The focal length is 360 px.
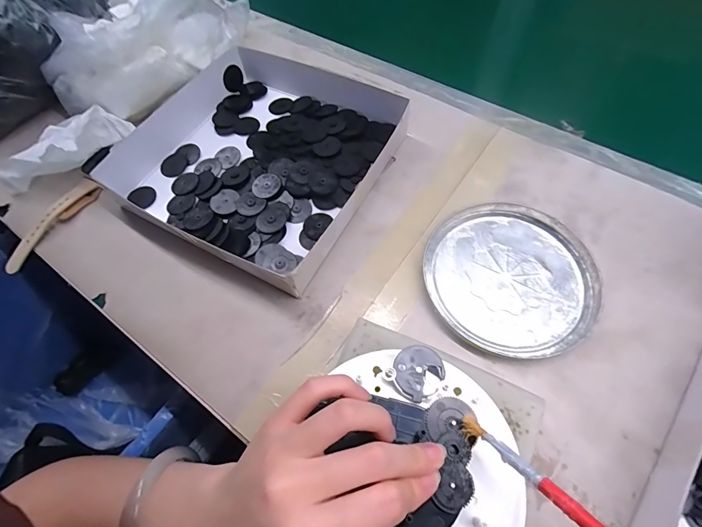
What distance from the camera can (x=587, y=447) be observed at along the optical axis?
0.227 m

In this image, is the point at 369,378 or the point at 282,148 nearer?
the point at 369,378

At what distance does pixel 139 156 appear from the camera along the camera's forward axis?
1.097ft

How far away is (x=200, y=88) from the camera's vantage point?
0.361 m

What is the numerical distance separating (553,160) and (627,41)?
1.643 feet

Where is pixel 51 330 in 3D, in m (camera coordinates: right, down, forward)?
(-0.555, 0.123, 0.663)

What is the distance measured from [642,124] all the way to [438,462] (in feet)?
2.560

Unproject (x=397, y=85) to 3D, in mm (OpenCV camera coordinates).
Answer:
(51, -194, 391)

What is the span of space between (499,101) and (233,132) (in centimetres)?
72.5

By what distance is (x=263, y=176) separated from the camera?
1.082 ft

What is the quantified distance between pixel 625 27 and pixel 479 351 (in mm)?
694

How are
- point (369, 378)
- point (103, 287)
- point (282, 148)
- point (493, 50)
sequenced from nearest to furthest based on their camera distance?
point (369, 378), point (103, 287), point (282, 148), point (493, 50)

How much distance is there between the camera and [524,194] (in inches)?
12.56

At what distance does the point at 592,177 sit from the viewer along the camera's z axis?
321mm

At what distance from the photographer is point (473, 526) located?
0.177 m

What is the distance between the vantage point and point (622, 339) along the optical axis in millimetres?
256

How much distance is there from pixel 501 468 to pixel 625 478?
0.094 meters

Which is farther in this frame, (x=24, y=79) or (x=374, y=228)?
(x=24, y=79)

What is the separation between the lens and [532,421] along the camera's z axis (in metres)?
0.209

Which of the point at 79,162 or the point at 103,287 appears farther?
the point at 79,162

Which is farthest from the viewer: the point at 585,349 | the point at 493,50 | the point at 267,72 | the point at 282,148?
the point at 493,50

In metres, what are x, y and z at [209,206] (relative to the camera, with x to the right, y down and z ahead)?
(-0.127, -0.051, 0.320)

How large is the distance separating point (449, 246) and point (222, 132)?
0.845 feet
